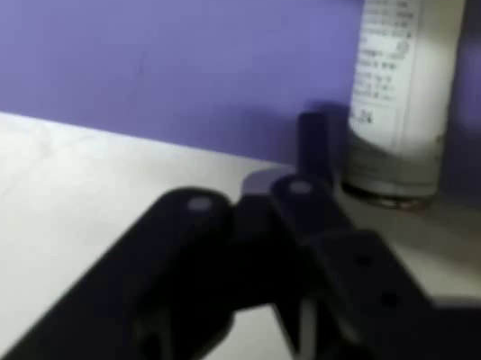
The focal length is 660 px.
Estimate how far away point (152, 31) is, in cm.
17.5
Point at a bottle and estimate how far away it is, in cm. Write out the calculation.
Location: (408, 53)
Edges: (359, 32), (458, 46)
Apparent size = sqrt((458 - 359)**2 + (46 - 32)**2) = 100 px
Actual size ~ 2.5 cm
Depth = focal length * actual size / apparent size = 660 * 2.5 / 100 = 16.5 cm
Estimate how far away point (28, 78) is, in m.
0.174
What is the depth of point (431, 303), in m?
0.088
